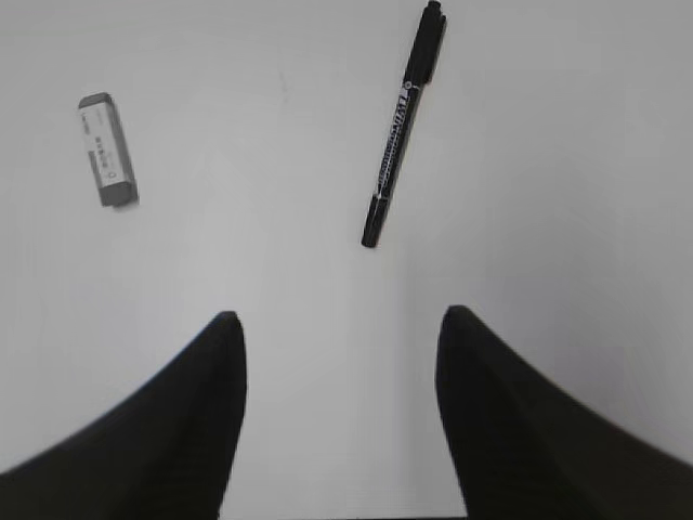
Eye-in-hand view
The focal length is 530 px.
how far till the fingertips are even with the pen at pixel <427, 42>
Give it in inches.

7.8 in

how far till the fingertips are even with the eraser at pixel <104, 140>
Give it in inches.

7.2 in

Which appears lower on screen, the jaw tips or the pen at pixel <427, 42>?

The jaw tips

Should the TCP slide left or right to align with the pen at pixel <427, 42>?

Right

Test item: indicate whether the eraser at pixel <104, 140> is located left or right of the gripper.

Left

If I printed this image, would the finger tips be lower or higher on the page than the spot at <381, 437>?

Higher

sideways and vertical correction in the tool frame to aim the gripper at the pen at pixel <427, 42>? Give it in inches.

Right by 1.9 in / up by 2.0 in

